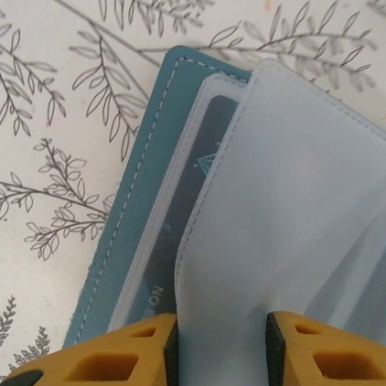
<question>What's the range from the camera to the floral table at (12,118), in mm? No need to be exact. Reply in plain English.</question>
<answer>From the look of it, the floral table at (12,118) is 108 millimetres from the camera.</answer>
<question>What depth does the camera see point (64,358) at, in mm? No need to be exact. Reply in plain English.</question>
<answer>Looking through the camera, point (64,358) is about 69 millimetres away.</answer>
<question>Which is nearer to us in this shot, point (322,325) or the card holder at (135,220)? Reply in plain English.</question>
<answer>Comparing how far point (322,325) and the card holder at (135,220) are from the camera, the nearer is point (322,325).</answer>
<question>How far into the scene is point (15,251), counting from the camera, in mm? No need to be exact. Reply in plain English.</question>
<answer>Point (15,251) lies at roughly 112 millimetres from the camera.</answer>
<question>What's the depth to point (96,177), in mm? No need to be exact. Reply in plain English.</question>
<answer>In this image, the depth of point (96,177) is roughly 109 millimetres.</answer>
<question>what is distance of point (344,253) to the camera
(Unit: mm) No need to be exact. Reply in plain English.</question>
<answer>Point (344,253) lies at roughly 98 millimetres from the camera.</answer>
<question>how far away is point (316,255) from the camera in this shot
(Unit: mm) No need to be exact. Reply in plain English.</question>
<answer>From the look of it, point (316,255) is 99 millimetres from the camera.</answer>
